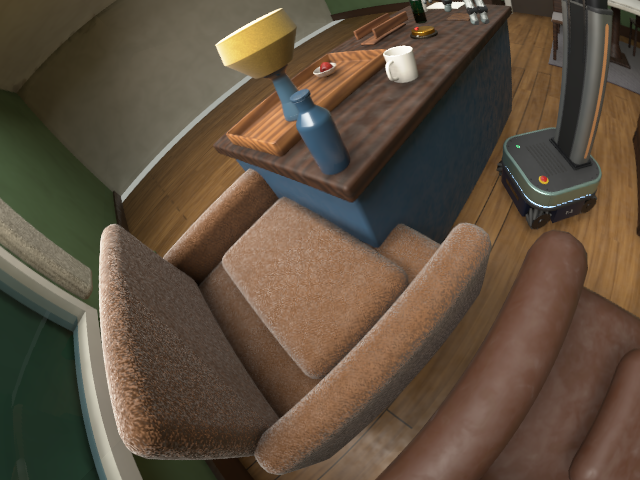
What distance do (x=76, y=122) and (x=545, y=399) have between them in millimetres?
5574

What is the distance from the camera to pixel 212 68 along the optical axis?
4.180m

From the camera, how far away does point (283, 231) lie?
867mm

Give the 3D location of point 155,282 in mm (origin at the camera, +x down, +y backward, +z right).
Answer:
(114, -641, -439)

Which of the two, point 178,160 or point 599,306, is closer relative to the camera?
point 599,306

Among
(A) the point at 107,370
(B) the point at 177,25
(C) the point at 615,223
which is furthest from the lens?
(B) the point at 177,25

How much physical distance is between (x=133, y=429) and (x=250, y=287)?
1.836 ft

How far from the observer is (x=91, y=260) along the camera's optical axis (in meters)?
1.557

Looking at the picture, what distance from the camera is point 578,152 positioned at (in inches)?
30.42

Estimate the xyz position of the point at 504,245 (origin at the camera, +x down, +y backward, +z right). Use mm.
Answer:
(25, -1072, 847)

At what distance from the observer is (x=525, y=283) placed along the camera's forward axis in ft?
1.404

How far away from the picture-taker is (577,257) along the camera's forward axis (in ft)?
1.239

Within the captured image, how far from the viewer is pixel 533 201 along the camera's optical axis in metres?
0.933

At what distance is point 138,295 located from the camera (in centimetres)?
51.0

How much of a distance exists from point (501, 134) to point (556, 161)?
0.621 metres

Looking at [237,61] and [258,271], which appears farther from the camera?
[258,271]

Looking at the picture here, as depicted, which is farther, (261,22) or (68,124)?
(68,124)

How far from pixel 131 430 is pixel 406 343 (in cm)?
45.6

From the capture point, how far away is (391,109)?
61.8 centimetres

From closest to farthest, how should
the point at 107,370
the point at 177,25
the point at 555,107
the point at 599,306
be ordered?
the point at 107,370 → the point at 599,306 → the point at 555,107 → the point at 177,25

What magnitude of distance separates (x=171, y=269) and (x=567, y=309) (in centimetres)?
106.4

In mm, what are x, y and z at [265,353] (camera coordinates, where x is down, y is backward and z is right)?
(317, -716, -152)

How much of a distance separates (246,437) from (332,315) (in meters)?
0.340
